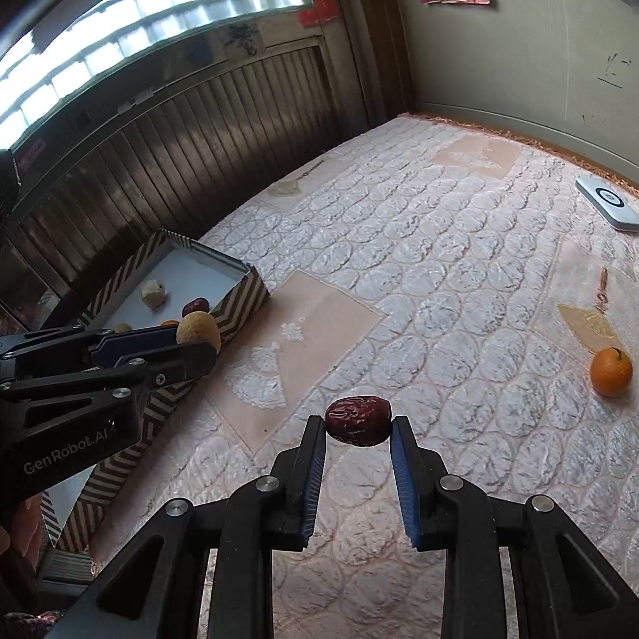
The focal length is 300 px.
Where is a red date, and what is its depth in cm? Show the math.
Location: (353, 420)
Edges: (325, 421), (391, 421)
Size in pixels = 391 - 325 = 66 px
Physical size ≈ 2.6 cm
Depth = focal length × physical size / size in pixels = 300 × 2.6 / 66 = 11.8 cm
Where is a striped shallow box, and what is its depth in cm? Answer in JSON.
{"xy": [249, 294], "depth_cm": 23.1}
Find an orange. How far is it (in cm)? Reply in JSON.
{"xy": [610, 369], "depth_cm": 13.9}
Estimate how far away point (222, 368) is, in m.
0.22
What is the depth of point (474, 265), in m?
0.23
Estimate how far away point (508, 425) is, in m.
0.16
